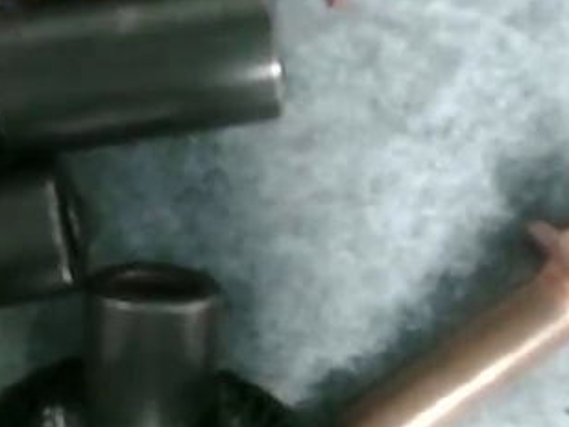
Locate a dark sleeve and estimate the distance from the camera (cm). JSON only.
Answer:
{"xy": [148, 348], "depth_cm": 9.7}

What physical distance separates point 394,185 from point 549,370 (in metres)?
0.034

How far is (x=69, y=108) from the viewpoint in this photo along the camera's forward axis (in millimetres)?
92

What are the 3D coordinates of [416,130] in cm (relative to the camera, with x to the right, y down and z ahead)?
(1.7, -1.1, 11.1)

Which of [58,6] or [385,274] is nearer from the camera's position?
[58,6]

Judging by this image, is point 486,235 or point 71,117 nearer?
point 71,117

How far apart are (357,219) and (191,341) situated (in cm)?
2.9

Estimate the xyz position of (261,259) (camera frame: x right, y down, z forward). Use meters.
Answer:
(-0.003, 0.006, 0.113)

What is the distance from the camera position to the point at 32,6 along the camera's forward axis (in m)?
0.093

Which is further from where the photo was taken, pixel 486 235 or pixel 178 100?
pixel 486 235

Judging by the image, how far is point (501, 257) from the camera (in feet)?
0.380

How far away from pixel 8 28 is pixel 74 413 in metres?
0.048

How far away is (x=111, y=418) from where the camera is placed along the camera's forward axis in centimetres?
9.9

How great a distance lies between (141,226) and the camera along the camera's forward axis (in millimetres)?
110

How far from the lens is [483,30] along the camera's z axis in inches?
4.27

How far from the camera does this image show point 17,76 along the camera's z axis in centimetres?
9.0

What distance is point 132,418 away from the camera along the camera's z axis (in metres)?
0.099
